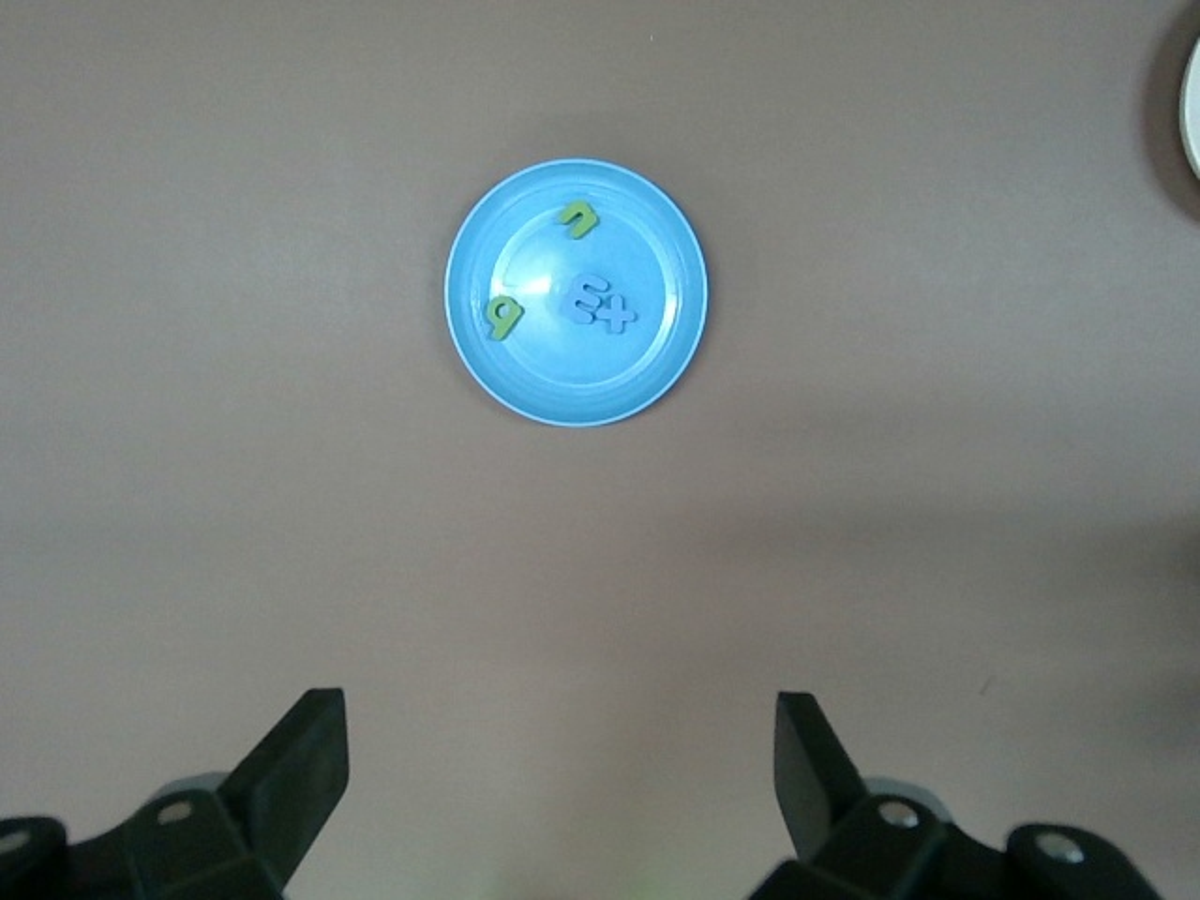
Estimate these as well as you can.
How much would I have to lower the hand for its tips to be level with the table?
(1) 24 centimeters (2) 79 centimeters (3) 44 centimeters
3
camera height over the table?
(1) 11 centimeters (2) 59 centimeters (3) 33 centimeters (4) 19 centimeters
2
